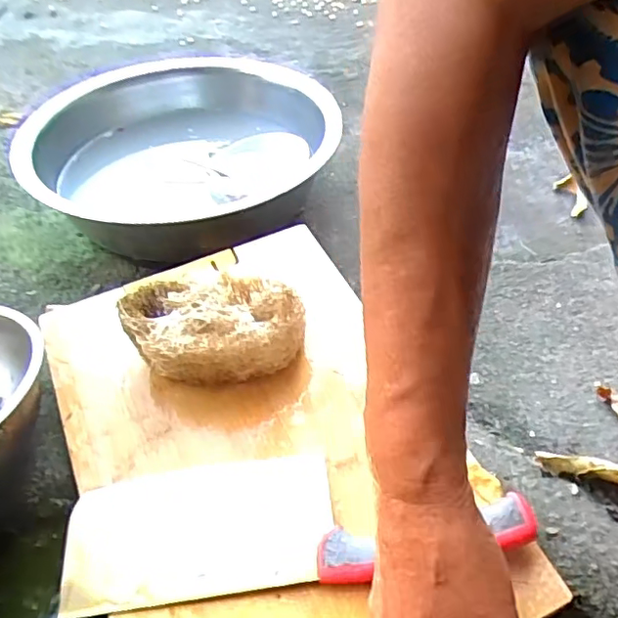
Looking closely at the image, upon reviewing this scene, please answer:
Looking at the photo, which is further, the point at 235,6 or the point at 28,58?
the point at 235,6

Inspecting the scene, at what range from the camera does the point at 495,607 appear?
0.759 feet

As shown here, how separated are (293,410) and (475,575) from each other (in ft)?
0.77

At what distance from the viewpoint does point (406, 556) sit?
9.44 inches

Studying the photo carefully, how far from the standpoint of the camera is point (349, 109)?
900 mm

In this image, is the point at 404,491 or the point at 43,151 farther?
the point at 43,151

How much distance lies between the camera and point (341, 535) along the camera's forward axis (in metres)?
0.38

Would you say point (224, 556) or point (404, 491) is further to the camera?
point (224, 556)

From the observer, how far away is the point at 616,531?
0.41 m

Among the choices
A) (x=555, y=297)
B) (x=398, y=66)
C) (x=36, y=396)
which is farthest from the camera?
(x=555, y=297)

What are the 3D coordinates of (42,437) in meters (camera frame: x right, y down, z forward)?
(-0.219, 0.106, 0.480)

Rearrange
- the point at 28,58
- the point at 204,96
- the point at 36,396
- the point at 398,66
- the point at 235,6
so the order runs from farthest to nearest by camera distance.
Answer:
the point at 235,6 > the point at 28,58 > the point at 204,96 > the point at 36,396 > the point at 398,66

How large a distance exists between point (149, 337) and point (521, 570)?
291mm

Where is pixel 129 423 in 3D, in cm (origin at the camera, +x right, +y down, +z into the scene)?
(-13.7, 8.8, 44.5)

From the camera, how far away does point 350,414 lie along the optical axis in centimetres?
44.5

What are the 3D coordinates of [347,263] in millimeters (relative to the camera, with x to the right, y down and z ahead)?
(44, -52, 671)

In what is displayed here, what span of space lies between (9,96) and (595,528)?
39.77 inches

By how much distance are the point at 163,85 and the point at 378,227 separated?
25.14 inches

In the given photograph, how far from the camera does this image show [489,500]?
1.284ft

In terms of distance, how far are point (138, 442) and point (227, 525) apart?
98 mm

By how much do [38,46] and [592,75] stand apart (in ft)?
3.74

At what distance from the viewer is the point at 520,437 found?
1.574 feet

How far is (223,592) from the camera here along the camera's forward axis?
0.36 m
